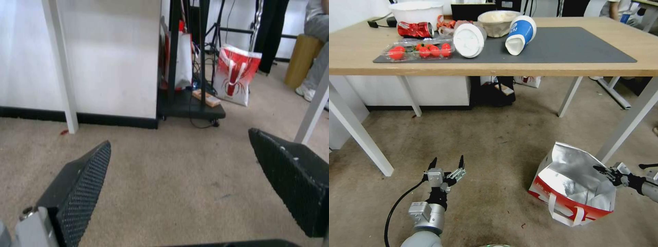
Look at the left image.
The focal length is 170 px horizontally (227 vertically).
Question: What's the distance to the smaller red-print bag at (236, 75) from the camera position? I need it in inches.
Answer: ~49 in.

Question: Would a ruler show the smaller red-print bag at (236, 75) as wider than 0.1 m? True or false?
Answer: True.

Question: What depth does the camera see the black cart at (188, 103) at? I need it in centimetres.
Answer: ~106 cm.

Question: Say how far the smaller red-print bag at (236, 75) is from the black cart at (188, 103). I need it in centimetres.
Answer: ~46 cm.

